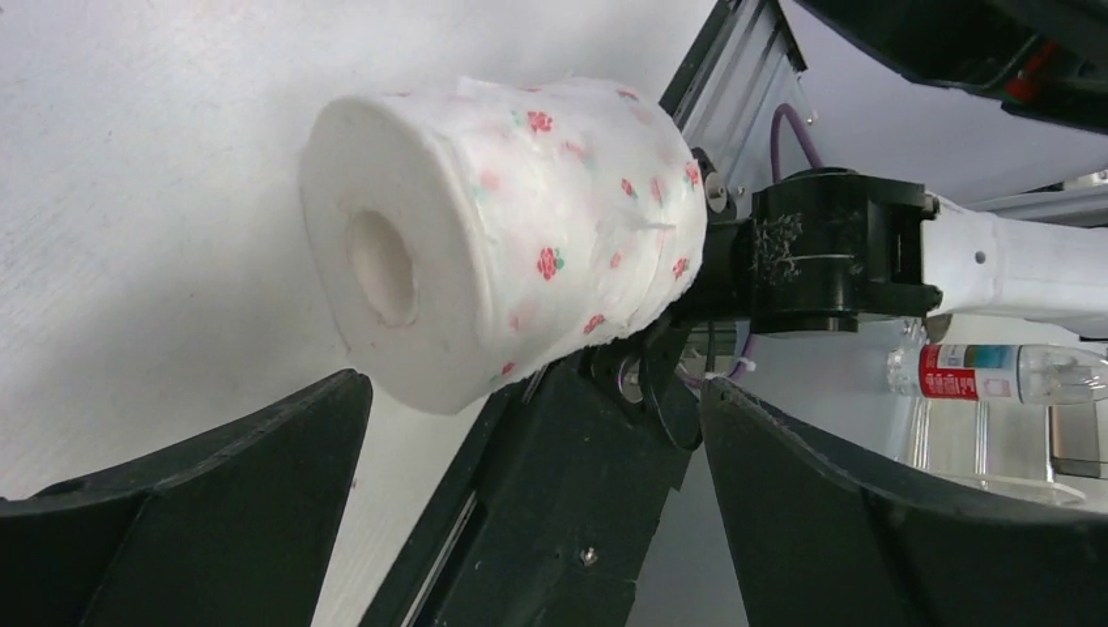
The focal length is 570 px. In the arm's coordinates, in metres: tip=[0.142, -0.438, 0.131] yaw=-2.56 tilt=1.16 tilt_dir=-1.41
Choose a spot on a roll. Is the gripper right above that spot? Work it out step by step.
Roll: pixel (506, 212)
Spot straight below the gripper: (452, 383)
Gap right in the image ≈ -0.003 m
Gap up in the image ≈ 0.048 m
Image right, in the arm's axes = (cos(yaw), sin(yaw)) = (cos(-2.56), sin(-2.56)) = (-0.836, -0.549)
Image up, in the arm's axes = (-sin(yaw), cos(yaw)) = (0.549, -0.836)
Move = gap right × image right + gap up × image up = -0.003 × (-0.836, -0.549) + 0.048 × (0.549, -0.836) = (0.029, -0.038) m
Goal = tip + move = (0.142, -0.438) + (0.029, -0.038) = (0.171, -0.476) m
Length of the move = √(0.029² + (-0.038)²) = 0.048 m
Lined up (within 0.02 m)? 0.048 ≥ 0.02, so no
